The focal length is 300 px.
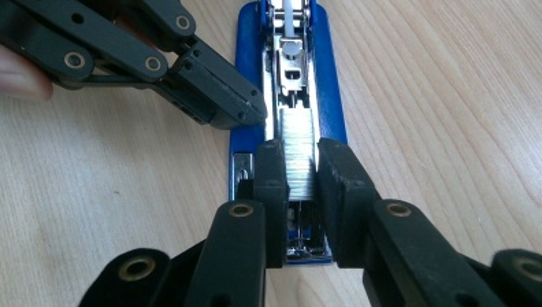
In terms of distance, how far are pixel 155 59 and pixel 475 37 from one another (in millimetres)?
179

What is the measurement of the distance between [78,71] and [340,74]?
0.122 meters

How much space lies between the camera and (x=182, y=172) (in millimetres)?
146

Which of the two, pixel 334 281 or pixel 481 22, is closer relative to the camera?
pixel 334 281

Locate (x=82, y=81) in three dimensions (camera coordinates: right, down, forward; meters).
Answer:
(-0.058, -0.022, 0.092)

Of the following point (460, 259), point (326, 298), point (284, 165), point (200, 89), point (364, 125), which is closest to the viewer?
point (460, 259)

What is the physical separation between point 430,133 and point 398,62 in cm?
4.4

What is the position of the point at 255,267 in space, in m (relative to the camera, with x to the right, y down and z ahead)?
(-0.003, 0.020, 0.053)

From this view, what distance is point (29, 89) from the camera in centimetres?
8.9

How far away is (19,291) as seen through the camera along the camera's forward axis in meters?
0.131

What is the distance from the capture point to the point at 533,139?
0.158m

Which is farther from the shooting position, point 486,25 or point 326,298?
point 486,25

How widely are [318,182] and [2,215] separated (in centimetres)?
14.6

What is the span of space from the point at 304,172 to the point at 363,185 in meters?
0.027

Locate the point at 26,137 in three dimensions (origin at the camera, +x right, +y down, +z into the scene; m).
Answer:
(-0.119, -0.008, 0.147)

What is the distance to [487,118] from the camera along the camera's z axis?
0.524ft

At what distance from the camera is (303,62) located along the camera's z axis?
127mm

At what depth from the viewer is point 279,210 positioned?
0.072m

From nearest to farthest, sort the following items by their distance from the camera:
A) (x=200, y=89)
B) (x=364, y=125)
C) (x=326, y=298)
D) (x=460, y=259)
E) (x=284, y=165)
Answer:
(x=460, y=259)
(x=284, y=165)
(x=200, y=89)
(x=326, y=298)
(x=364, y=125)

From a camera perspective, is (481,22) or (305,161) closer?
(305,161)

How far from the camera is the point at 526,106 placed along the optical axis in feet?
0.533

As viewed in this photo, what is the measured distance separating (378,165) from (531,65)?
115mm

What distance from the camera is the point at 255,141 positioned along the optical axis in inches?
5.21
